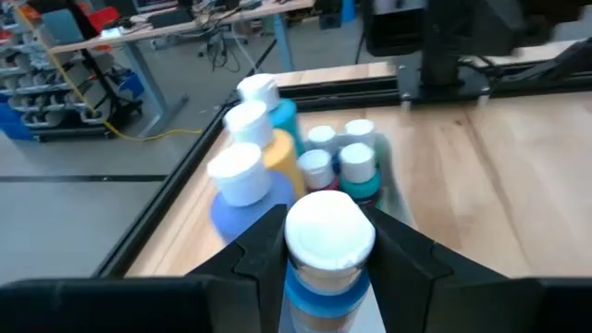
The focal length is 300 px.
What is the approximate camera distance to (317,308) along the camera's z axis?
0.334 feet

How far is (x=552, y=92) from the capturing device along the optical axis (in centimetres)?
42.2

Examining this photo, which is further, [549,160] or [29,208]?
[29,208]

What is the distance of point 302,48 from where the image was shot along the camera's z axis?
3.328 meters

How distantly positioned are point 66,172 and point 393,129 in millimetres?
2632

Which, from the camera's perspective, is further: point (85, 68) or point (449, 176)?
point (85, 68)

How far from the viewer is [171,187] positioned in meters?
0.403

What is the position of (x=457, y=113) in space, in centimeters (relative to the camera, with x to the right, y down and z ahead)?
(23.1, -8.1, 43.3)

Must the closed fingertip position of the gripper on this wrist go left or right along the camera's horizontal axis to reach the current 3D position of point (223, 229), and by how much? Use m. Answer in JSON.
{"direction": "left", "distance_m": 0.049}

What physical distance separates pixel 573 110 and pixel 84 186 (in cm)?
249.1

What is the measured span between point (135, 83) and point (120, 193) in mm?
1569

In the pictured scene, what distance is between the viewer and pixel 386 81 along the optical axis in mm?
517

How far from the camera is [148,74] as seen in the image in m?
2.475

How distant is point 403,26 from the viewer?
200 millimetres

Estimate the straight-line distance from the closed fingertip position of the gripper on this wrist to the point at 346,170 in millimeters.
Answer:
135

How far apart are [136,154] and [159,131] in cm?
33.0

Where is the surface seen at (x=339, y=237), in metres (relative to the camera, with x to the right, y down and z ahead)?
(0.012, 0.020, 0.087)

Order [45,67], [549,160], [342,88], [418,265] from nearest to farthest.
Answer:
[418,265] → [549,160] → [342,88] → [45,67]

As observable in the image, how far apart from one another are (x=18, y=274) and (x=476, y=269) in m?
2.154

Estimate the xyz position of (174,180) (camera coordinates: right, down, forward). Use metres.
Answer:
(-0.171, 0.016, 0.412)

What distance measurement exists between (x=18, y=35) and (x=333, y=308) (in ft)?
9.780

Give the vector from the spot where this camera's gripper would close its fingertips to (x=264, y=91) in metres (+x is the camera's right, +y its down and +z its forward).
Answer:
(-0.036, -0.078, 0.115)

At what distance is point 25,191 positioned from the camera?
2145 millimetres

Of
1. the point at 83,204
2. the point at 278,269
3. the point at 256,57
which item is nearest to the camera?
the point at 278,269

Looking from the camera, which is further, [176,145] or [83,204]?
[176,145]

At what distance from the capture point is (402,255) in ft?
0.231

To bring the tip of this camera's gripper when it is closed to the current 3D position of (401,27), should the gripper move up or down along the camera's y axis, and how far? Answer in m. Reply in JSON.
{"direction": "up", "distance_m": 0.115}
